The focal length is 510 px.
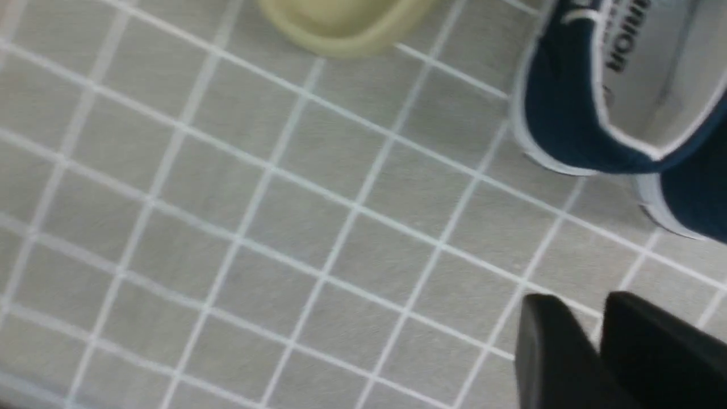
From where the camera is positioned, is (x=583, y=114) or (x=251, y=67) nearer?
(x=583, y=114)

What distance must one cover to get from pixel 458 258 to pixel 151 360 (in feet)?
0.57

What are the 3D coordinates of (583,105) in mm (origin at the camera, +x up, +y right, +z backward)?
(36, 77, -180)

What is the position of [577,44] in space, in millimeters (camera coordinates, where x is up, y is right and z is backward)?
(57, 74, -180)

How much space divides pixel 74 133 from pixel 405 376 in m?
0.21

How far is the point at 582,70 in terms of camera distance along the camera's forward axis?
17.7 centimetres

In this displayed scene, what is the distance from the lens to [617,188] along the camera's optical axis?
26.2 cm

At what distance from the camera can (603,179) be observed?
10.28 inches

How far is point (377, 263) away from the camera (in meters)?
0.27

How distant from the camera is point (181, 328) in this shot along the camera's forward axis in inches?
10.92

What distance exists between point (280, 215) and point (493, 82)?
4.96 inches

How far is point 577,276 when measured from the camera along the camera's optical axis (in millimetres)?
270

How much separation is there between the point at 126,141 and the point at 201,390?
139 mm

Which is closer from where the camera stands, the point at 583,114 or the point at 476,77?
the point at 583,114

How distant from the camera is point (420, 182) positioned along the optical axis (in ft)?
0.86

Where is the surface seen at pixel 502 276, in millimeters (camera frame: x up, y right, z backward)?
(-35, 73, -271)

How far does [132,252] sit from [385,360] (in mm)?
146

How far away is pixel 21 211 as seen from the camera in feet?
0.87

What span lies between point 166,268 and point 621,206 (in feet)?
0.78

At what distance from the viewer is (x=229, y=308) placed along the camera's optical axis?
27.5 cm

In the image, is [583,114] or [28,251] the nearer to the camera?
[583,114]
